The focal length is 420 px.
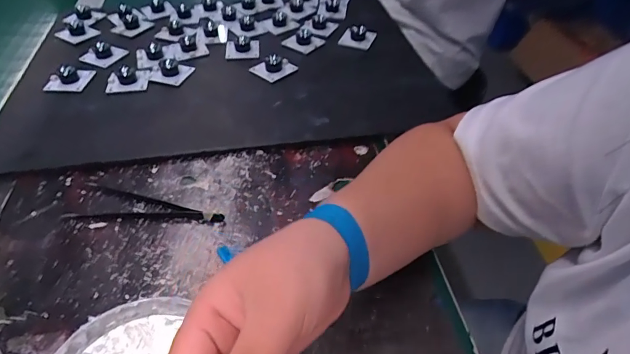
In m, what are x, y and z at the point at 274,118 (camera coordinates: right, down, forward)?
(-0.043, -0.062, 0.440)

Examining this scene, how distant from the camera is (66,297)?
30.2 cm

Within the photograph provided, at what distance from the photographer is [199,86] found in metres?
0.478

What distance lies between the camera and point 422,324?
0.966 feet

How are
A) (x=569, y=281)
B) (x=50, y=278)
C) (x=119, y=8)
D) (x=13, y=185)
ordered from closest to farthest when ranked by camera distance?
(x=569, y=281), (x=50, y=278), (x=13, y=185), (x=119, y=8)

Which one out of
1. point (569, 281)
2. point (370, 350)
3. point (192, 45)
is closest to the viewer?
point (569, 281)

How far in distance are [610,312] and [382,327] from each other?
135 mm

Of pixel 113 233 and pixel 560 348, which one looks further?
pixel 113 233

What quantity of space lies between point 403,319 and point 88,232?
10.15 inches

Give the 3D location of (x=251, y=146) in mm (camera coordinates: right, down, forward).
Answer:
(-62, -30, 412)

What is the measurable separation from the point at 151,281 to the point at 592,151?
0.990 feet

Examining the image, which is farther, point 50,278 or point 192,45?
point 192,45

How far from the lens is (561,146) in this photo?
9.74 inches

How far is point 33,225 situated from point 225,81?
0.247 meters

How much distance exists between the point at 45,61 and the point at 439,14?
70.0cm

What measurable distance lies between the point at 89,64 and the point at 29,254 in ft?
0.937

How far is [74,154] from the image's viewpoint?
401mm

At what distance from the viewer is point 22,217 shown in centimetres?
35.1

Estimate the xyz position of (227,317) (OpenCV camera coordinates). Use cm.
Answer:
(-3.8, 6.1, 18.2)

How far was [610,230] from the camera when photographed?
223 mm

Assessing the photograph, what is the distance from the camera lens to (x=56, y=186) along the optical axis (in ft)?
1.237

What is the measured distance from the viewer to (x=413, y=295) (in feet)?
1.015

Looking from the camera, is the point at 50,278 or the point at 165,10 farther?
the point at 165,10
